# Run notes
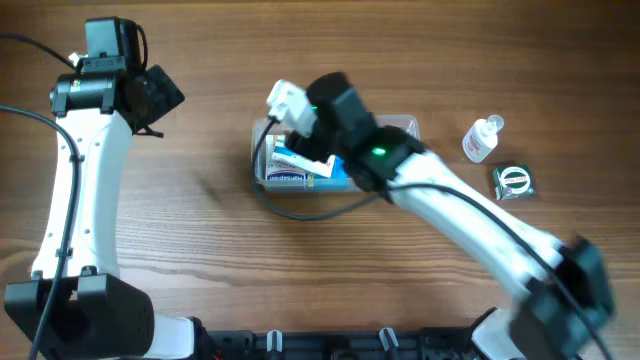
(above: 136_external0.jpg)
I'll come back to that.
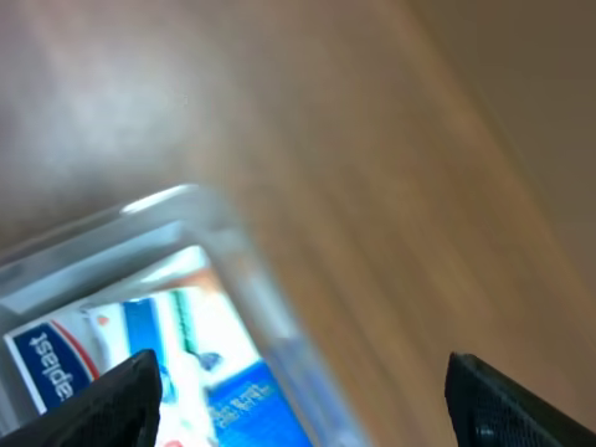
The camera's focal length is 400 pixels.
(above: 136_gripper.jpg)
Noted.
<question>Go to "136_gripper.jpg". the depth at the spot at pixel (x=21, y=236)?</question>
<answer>26.3 cm</answer>
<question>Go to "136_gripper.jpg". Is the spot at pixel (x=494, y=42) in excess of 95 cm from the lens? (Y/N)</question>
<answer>N</answer>
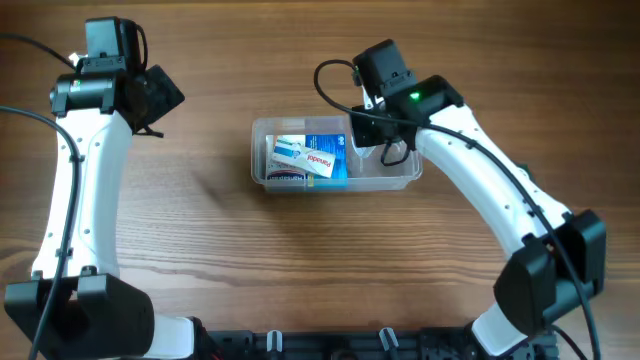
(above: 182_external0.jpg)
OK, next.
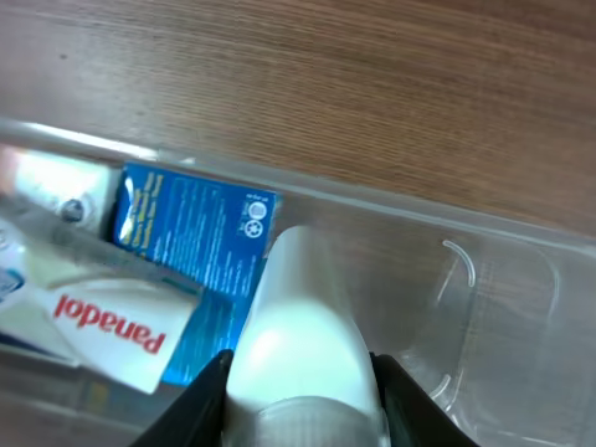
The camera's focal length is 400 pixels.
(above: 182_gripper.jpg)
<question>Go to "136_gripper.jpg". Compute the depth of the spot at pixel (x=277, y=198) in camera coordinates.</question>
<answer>33.5 cm</answer>
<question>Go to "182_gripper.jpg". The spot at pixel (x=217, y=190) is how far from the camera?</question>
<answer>20.3 cm</answer>
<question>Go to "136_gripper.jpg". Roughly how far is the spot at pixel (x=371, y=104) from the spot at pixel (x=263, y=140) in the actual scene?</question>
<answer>13.0 cm</answer>
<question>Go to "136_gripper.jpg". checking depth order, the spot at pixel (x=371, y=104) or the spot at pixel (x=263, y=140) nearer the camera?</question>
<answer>the spot at pixel (x=263, y=140)</answer>
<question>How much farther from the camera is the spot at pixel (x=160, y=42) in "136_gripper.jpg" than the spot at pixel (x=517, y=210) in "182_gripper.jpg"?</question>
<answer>12.3 cm</answer>
